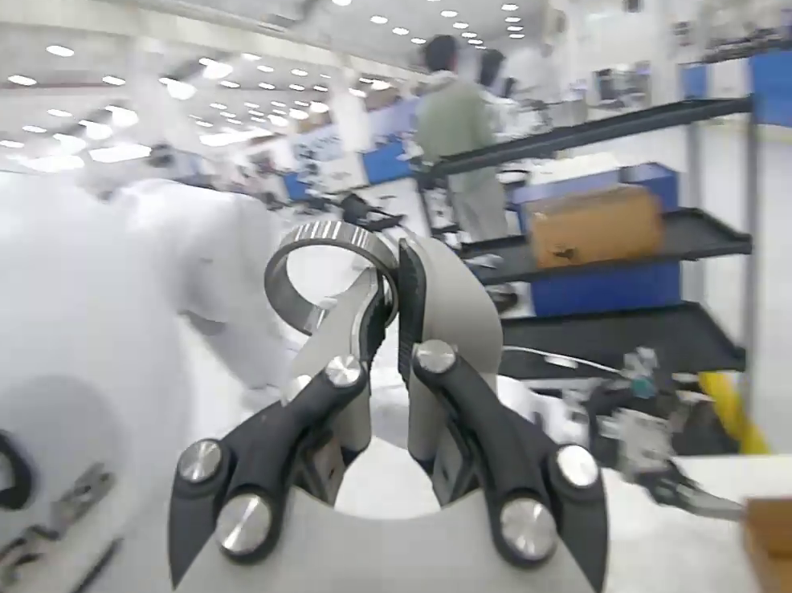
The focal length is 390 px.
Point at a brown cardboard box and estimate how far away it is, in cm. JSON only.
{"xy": [617, 222], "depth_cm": 97.4}
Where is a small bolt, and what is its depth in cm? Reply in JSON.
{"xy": [199, 460], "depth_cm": 7.0}
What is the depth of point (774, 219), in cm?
269.9
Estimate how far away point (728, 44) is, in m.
4.405
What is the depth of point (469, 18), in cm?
653.8
